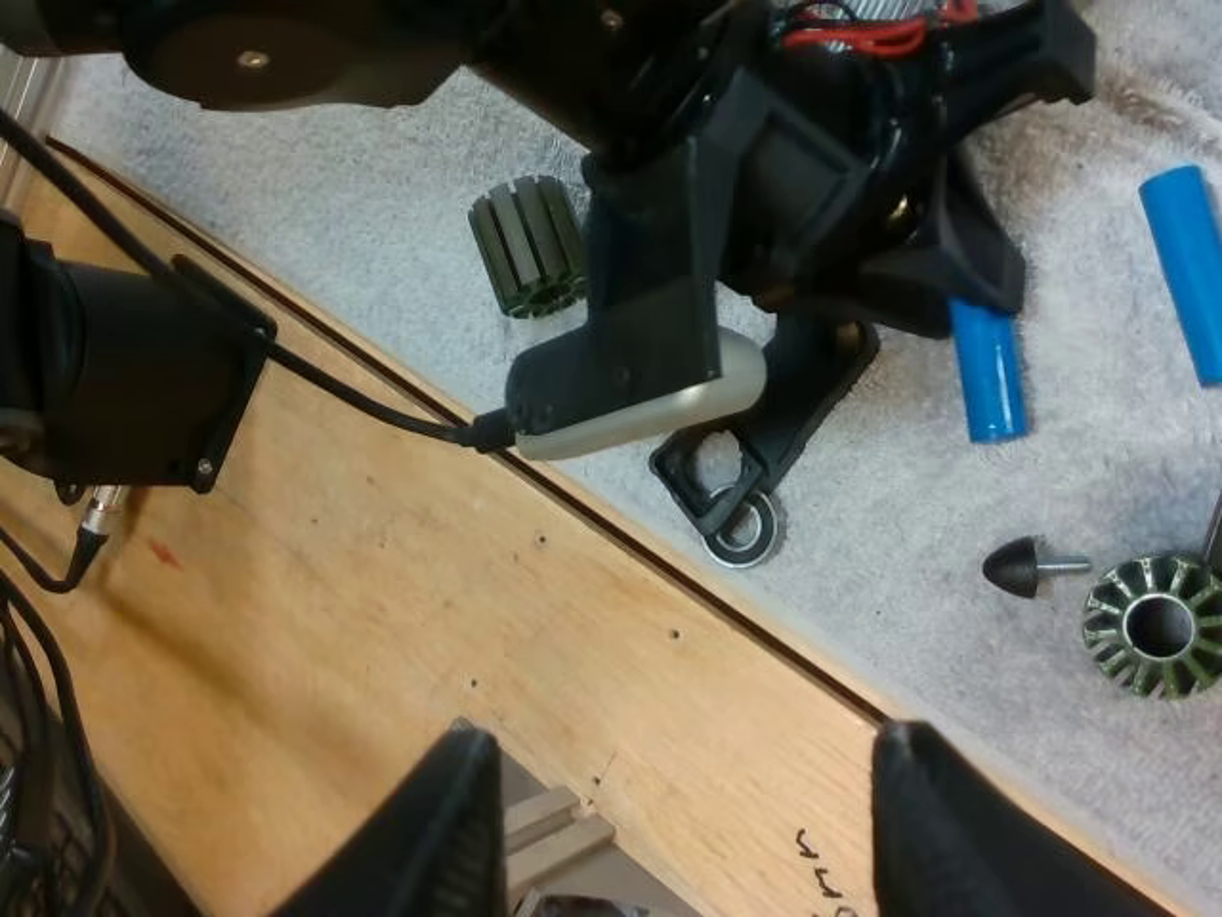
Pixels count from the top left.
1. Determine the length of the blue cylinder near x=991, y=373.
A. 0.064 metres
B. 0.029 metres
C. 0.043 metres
C
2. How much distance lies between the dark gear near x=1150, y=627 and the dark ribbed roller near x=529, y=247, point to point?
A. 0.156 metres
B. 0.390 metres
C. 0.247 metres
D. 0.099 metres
C
